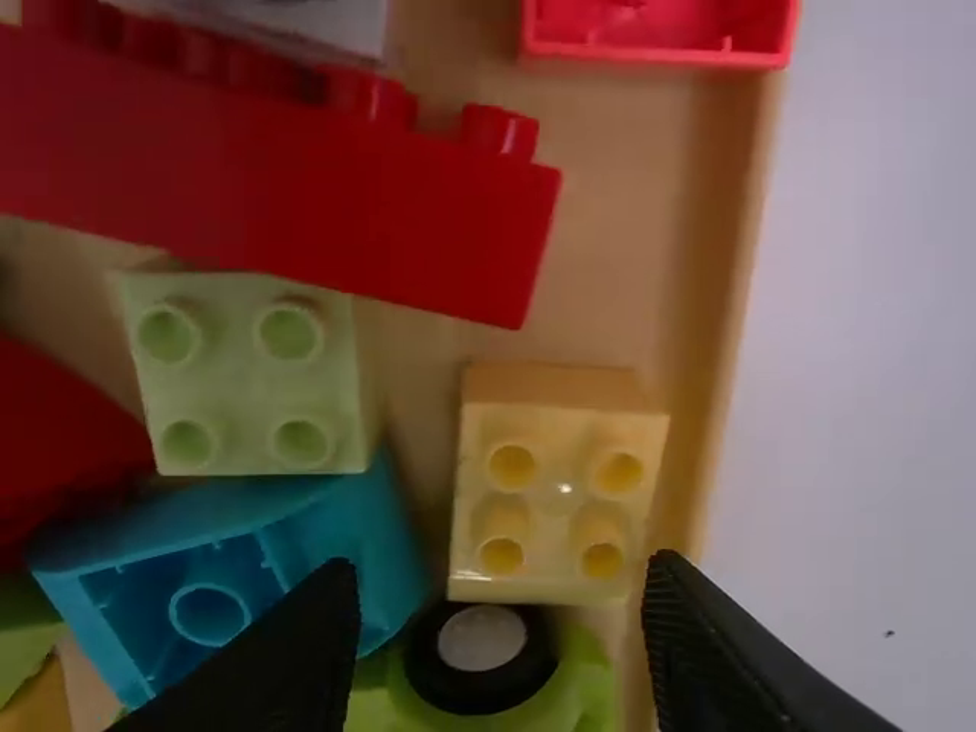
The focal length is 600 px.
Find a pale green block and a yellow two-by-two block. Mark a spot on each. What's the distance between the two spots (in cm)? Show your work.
Pale green block: at (244, 369), depth: about 8.5 cm
Yellow two-by-two block: at (558, 485), depth: about 9.5 cm
Gap in the image plane: about 4.9 cm
Depth gap = 9.5 - 8.5 = 1.0 cm
Distance = sqrt(gap in the image plane^2 + depth gap^2) = sqrt(4.9^2 + 1.0^2) = 5.0 cm
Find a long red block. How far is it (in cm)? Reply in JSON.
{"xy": [305, 170], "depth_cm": 6.5}
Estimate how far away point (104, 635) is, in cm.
10.0
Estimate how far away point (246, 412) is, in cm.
8.7
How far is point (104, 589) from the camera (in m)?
0.098
